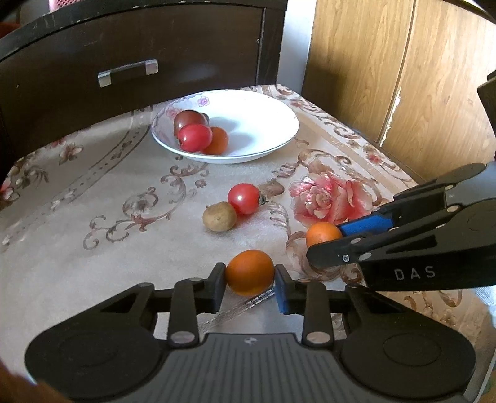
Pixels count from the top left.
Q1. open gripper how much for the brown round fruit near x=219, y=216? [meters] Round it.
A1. 0.03

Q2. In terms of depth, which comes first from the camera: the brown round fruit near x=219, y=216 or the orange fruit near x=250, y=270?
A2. orange fruit

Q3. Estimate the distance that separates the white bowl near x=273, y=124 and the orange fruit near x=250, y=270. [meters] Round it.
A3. 0.22

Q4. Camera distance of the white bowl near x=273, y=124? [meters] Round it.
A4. 0.30

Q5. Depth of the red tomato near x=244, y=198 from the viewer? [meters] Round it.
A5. 0.20

